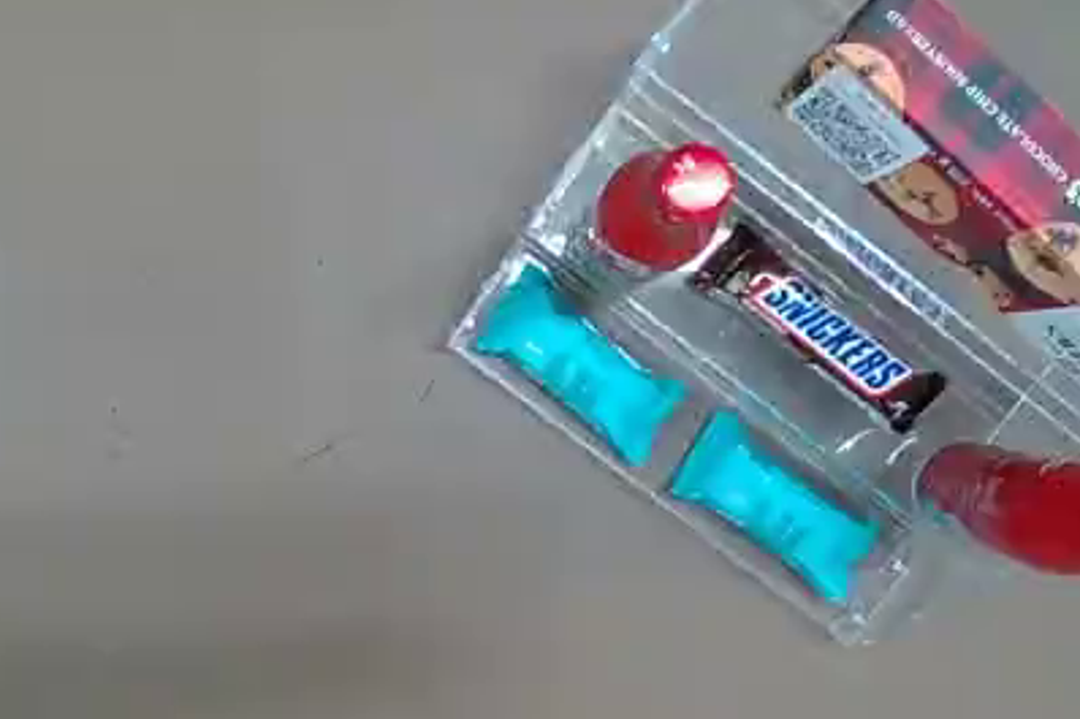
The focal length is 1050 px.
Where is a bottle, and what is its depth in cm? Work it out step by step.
Position in the image: (1065, 519)
Endpoints: (1056, 572), (1075, 463)
Size in the image = √((1075 − 1056)² + (572 − 463)²) = 111 px
Physical size ≈ 4.7 cm
Distance = focal length × physical size ÷ size in the image = 1050 × 4.7 ÷ 111 = 44.5 cm
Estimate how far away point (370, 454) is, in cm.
64.3
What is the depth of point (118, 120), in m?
0.620
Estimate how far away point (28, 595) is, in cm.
65.3
